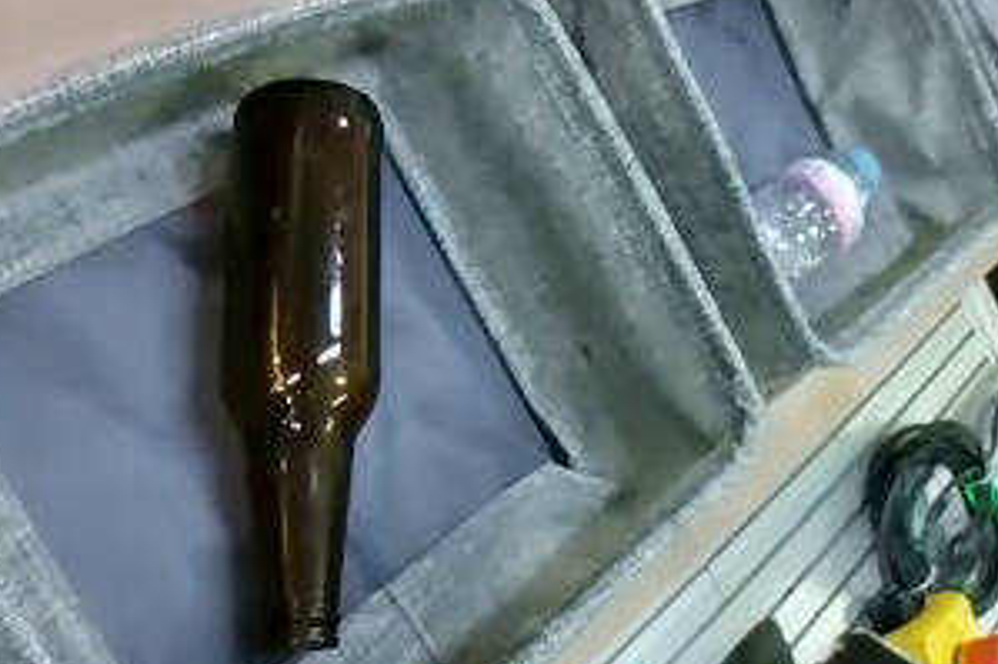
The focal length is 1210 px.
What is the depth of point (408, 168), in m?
0.48
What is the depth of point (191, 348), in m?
0.41
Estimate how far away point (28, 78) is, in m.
0.39
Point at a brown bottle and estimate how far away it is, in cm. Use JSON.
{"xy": [302, 215], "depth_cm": 39.9}
